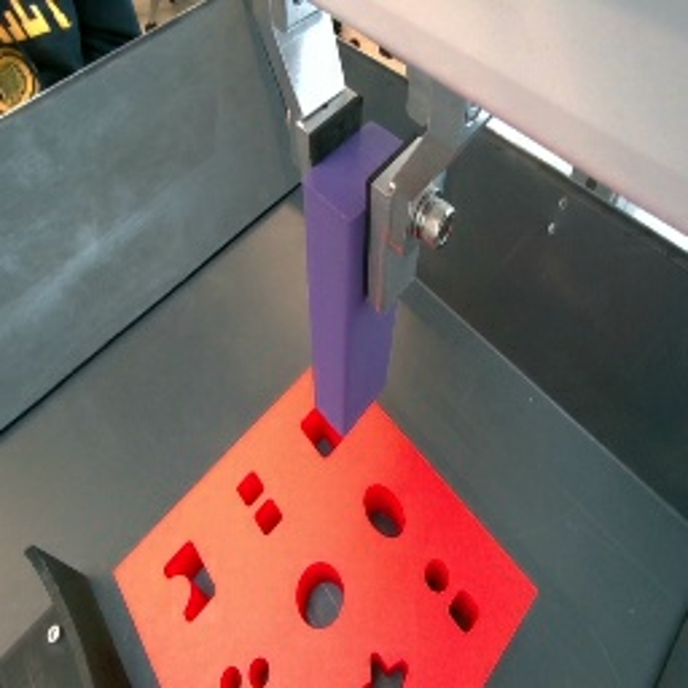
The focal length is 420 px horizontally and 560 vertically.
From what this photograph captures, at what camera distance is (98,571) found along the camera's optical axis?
37.3 cm

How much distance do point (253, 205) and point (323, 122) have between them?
1.486 feet

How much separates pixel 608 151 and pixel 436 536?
0.293 m

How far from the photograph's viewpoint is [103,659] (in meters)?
0.312

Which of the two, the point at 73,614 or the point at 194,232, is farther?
the point at 194,232

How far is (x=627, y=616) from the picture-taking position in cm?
33.1

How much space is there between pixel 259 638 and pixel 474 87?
1.003ft

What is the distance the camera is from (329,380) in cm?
17.9

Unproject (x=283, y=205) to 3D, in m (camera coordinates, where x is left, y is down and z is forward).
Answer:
(0.072, -0.142, 0.574)

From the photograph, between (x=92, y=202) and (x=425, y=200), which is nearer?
(x=425, y=200)

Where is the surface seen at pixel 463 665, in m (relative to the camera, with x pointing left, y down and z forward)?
(-0.086, 0.163, 0.281)

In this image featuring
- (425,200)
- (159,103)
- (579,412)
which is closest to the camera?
(425,200)

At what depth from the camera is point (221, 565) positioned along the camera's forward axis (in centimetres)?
32.1

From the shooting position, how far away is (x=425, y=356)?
1.482ft

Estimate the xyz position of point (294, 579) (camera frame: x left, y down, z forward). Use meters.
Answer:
(0.032, 0.132, 0.313)

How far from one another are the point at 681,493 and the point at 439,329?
0.780 ft

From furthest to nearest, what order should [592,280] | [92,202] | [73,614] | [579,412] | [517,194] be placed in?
[92,202], [579,412], [517,194], [592,280], [73,614]

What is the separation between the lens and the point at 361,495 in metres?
0.338

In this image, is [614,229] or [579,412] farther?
[579,412]

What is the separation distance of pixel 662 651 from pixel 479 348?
0.238 m

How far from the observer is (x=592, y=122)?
0.200ft

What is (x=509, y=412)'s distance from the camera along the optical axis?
0.416 m

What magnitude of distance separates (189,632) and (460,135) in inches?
12.30
